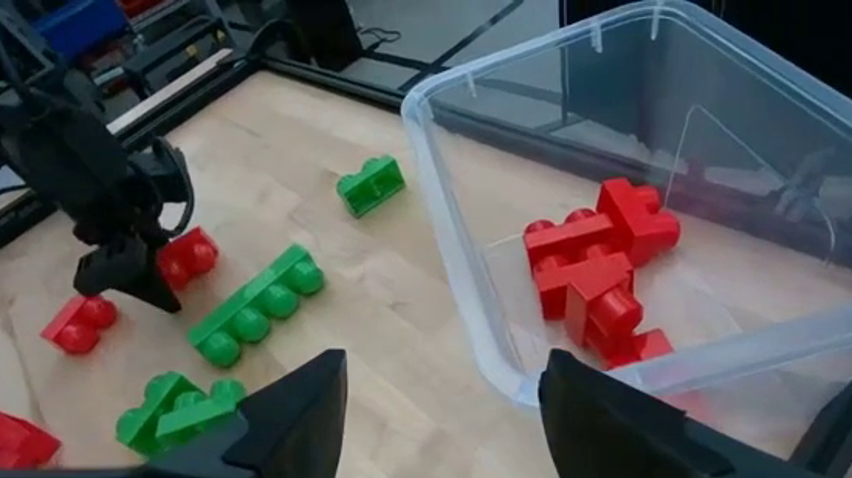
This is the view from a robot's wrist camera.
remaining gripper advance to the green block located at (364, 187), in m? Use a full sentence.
Only counting the approach direction, the green block located at (364, 187) is forward of the fingertip plane by 0.403 metres.
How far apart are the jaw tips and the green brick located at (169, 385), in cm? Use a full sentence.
The gap between the jaw tips and the green brick located at (169, 385) is about 34.4 centimetres.
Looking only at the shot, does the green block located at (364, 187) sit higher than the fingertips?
Yes.
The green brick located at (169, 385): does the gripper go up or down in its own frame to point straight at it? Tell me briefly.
The gripper should go down.
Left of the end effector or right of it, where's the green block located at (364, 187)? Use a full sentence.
The green block located at (364, 187) lies to the gripper's left.
